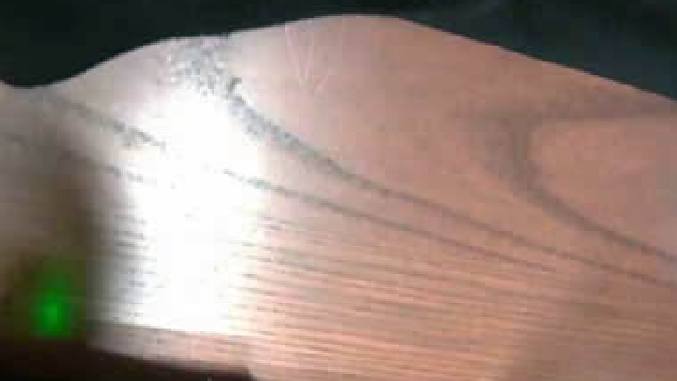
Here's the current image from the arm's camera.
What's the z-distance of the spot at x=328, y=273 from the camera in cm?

23.5 cm.

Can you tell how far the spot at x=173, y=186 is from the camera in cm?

19.4 cm.

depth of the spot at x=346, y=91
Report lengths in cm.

18.5 cm.

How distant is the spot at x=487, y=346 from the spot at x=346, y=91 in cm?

16.4 cm.

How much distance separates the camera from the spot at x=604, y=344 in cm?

30.6 cm.

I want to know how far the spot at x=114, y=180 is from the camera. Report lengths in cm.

18.8 cm.

